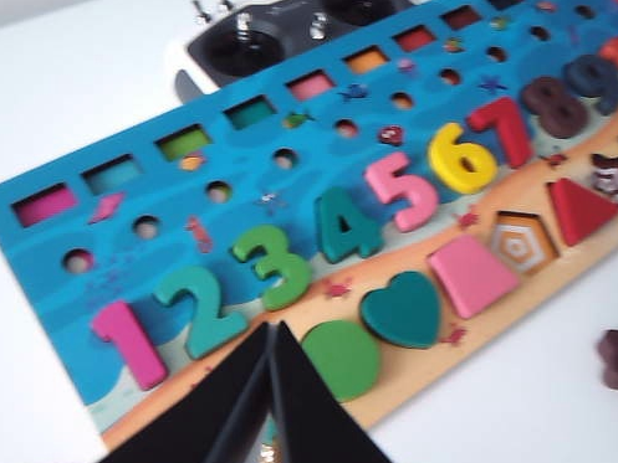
1. what depth is pixel <495, 153> at
In m, please. A rough figure will do. Return JSON.
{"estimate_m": 0.31}
2. what depth is the remote controller at <279, 30> at
In m, please. A rough figure will do. Return JSON.
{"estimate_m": 0.36}
3. what depth is pixel <540, 313> at
In m, please. A rough figure will do. Return JSON.
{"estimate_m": 0.27}
4. what depth is pixel <240, 292> at
In m, please. A rough figure will do. Return JSON.
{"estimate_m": 0.25}
5. what depth is pixel <556, 50> at
In m, please. A rough figure will do. Return JSON.
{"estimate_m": 0.35}
6. what depth is pixel <448, 308> at
In m, please. A rough figure will do. Return JSON.
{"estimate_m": 0.26}
7. Work out how far pixel <573, 153> is from the camera's viewpoint. In m, please. A rough figure will do. Return JSON.
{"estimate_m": 0.32}
